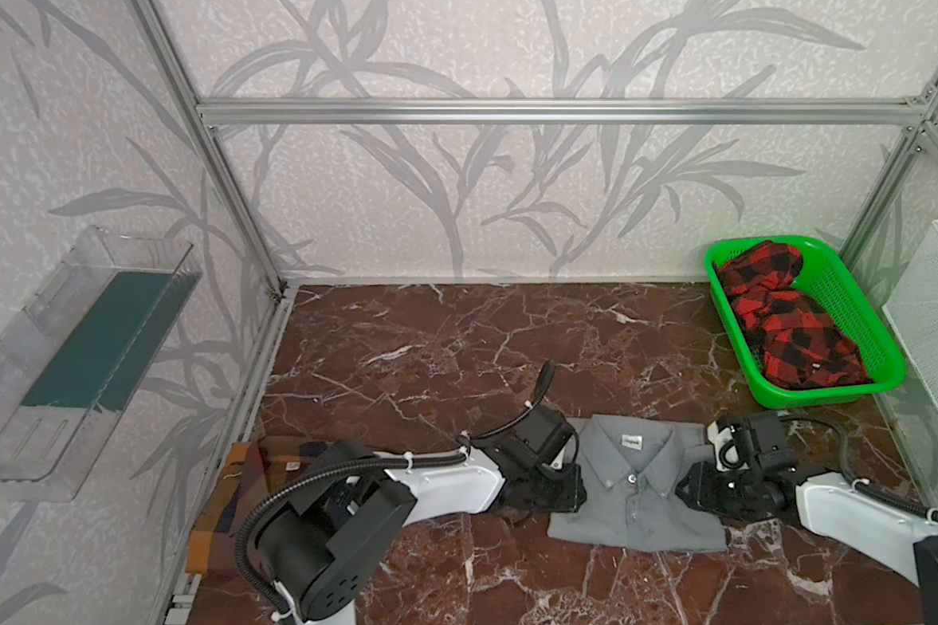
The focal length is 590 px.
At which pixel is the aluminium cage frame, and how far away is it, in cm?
(213, 114), 96.2 cm
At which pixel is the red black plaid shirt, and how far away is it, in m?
(796, 343), 1.067 m
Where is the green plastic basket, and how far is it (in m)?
(823, 278), 1.182 m
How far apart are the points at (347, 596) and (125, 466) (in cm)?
54.3
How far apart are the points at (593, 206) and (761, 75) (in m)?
0.363
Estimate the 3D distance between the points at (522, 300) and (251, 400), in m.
0.555
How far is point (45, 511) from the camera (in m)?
0.701
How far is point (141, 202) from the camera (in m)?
0.874
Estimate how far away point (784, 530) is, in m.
0.911
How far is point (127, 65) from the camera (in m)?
0.834
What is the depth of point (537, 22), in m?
0.887
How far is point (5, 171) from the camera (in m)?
0.643
